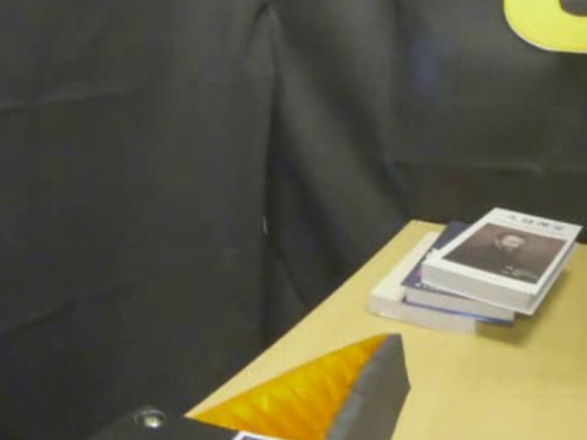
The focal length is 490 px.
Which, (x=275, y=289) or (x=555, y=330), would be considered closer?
(x=555, y=330)

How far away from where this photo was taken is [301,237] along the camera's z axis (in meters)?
1.228

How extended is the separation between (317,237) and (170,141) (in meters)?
0.453

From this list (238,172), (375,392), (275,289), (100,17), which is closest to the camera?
(375,392)

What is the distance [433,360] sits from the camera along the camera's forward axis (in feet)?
2.112

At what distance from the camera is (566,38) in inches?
29.14

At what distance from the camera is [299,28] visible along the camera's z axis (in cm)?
100.2

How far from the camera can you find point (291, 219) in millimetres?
1212

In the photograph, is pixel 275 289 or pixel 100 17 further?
pixel 275 289

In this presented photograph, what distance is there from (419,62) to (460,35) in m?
0.110

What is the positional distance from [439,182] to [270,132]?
40.9cm

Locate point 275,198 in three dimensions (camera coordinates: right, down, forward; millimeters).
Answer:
(-44, -58, 1190)

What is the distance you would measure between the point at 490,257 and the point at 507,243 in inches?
2.18

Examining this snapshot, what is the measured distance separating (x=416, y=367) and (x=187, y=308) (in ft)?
1.803

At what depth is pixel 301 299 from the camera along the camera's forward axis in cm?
132.3

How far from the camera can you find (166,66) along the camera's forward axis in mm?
874

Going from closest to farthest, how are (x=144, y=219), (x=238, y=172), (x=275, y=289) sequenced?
(x=144, y=219) → (x=238, y=172) → (x=275, y=289)

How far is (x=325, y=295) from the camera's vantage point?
1.280 metres

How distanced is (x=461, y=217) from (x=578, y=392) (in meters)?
0.578

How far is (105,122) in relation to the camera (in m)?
0.820

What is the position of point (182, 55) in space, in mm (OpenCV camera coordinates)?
(-237, -335, 894)

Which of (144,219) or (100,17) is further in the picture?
(144,219)

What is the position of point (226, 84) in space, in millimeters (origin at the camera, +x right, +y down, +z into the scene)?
(-152, -304, 986)
